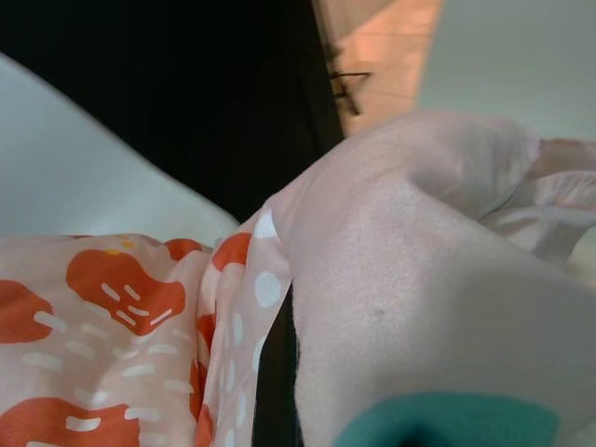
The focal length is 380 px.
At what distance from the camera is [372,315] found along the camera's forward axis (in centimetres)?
6.8

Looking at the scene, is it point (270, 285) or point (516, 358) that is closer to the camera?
point (516, 358)

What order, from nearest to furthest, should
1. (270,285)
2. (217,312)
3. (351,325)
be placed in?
(351,325) < (270,285) < (217,312)

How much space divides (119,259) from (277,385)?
5.95 inches

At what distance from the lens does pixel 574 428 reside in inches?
2.94

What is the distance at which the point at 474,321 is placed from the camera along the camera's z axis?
0.238 ft

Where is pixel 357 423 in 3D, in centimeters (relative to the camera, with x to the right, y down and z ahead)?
(1.1, 3.8, 7.1)

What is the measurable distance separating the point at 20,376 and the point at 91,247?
2.97 inches

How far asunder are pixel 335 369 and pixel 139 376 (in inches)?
4.00

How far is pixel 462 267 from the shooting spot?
71mm

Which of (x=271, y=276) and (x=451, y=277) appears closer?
(x=451, y=277)

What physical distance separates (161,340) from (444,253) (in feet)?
0.42

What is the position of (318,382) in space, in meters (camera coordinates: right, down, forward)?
(0.004, 0.031, 0.071)

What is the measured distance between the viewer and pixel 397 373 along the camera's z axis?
0.07 m

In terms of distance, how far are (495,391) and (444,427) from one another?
0.041 feet

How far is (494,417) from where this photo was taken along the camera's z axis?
0.241 ft

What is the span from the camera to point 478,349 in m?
0.07

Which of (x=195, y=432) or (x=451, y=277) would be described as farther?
(x=195, y=432)

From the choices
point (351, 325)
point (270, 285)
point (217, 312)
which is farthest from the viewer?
point (217, 312)

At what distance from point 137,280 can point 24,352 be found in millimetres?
61

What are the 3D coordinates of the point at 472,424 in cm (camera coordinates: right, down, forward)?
(3.4, 4.0, 7.3)

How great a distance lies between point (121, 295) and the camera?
0.18 m

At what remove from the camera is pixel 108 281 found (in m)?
0.18
